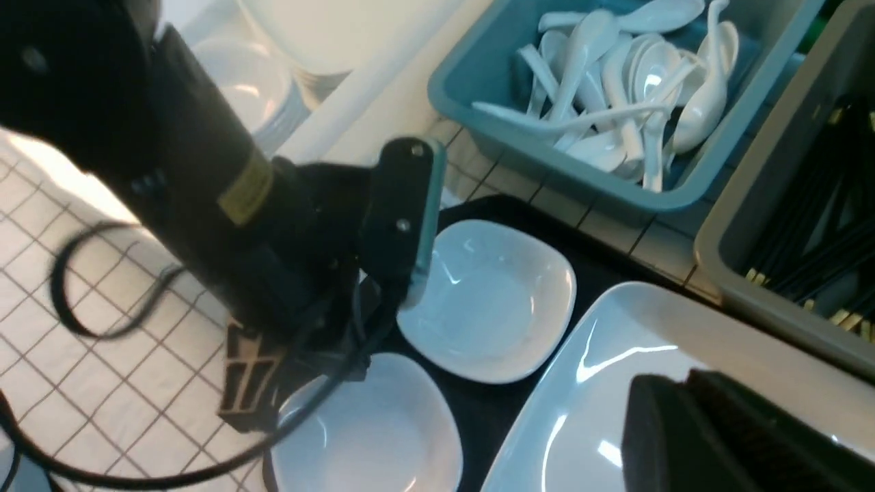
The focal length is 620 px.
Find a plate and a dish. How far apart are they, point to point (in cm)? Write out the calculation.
Plate: pixel (484, 325), depth: about 47.9 cm
Dish: pixel (374, 445), depth: about 44.6 cm
Gap across the image: about 11.5 cm
Depth gap = 47.9 - 44.6 = 3.3 cm
Distance = sqrt(gap across the image^2 + depth gap^2) = sqrt(11.5^2 + 3.3^2) = 12.0 cm
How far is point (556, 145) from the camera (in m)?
0.518
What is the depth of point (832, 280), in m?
0.457
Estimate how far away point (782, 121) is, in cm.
43.9
